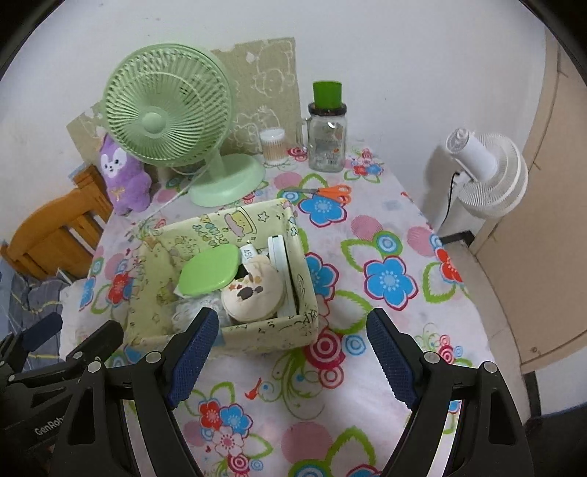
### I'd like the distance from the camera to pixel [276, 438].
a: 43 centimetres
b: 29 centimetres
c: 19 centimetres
c: 19 centimetres

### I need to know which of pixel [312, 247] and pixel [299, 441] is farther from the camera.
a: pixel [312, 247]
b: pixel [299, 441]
a: pixel [312, 247]

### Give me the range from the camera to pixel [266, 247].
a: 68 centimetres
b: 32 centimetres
b: 32 centimetres

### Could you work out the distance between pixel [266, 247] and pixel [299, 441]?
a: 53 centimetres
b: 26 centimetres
b: 26 centimetres

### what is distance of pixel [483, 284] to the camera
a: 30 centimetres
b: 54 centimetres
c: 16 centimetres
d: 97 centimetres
d: 97 centimetres

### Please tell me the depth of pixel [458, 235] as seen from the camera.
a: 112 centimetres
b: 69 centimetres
a: 112 centimetres

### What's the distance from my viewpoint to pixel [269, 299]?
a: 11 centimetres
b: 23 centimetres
b: 23 centimetres

